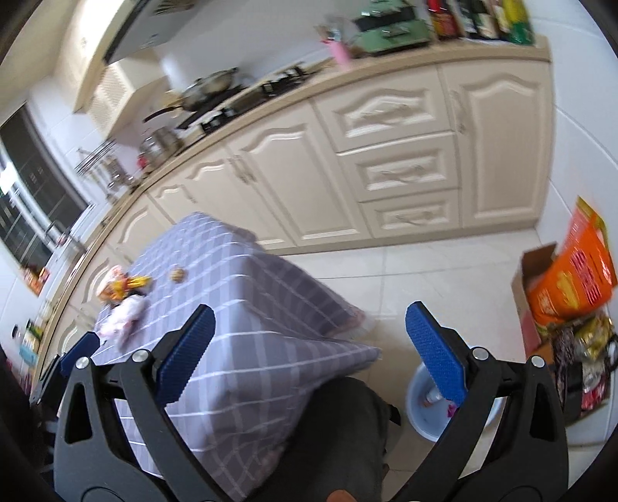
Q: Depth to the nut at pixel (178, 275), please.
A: Approx. 32.5 centimeters.
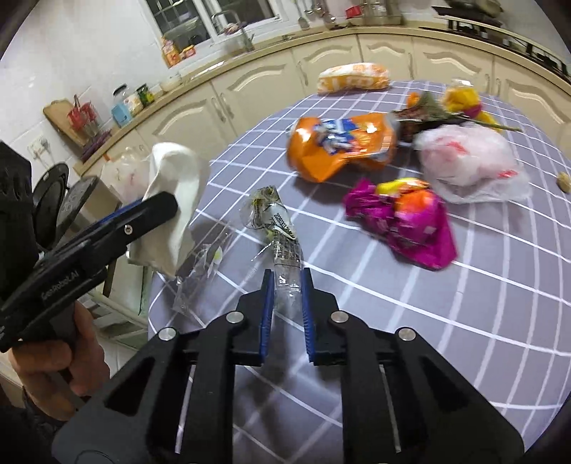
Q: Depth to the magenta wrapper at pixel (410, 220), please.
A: Approx. 10.9 centimeters.
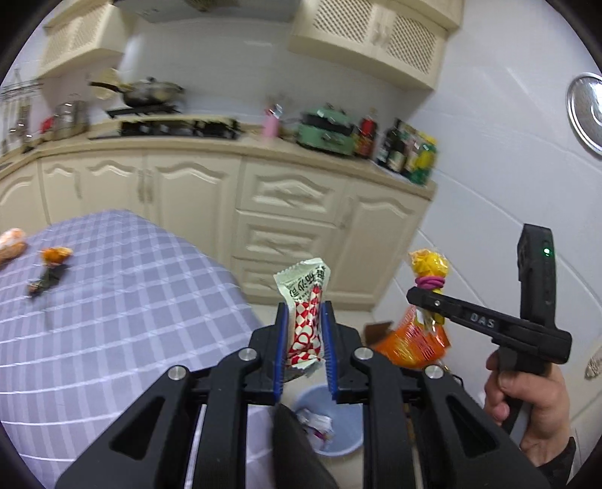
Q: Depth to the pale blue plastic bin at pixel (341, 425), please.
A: Approx. 66.1 centimeters.
